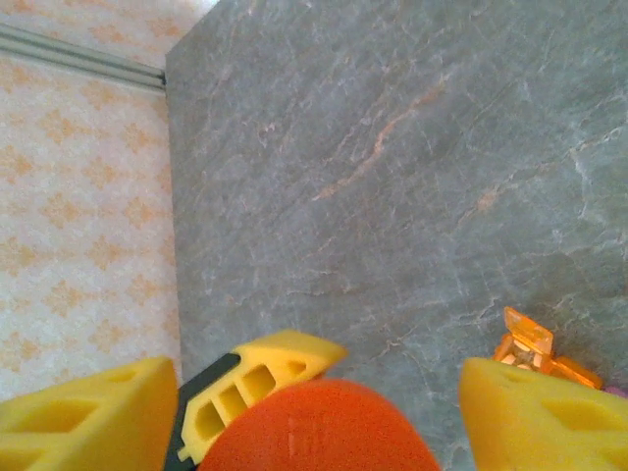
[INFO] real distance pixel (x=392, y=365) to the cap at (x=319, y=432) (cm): 29.3
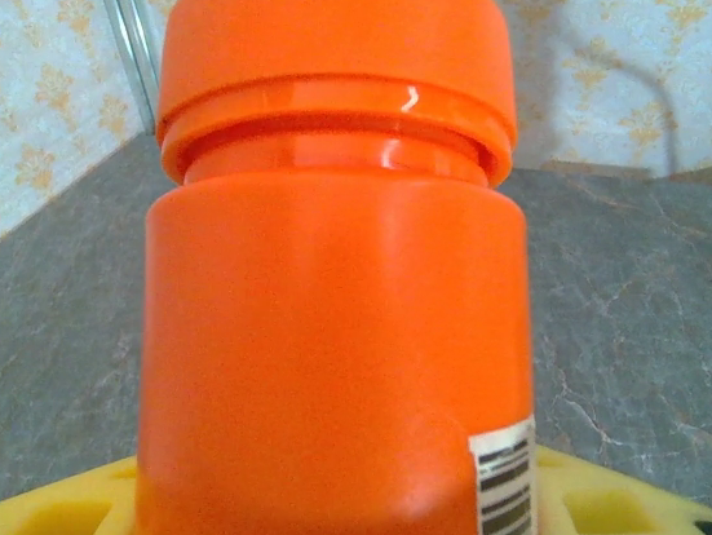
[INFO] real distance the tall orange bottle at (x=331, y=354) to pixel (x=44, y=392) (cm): 38.7
